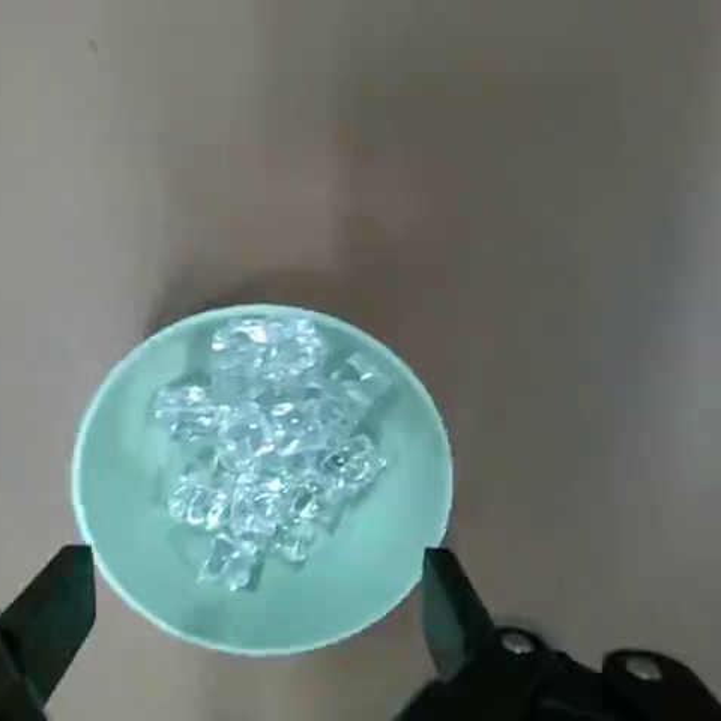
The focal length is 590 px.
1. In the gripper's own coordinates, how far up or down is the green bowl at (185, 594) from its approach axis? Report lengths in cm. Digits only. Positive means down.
5.0
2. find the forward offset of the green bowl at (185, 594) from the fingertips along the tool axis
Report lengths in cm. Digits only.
7.3
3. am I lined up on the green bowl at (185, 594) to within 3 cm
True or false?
false
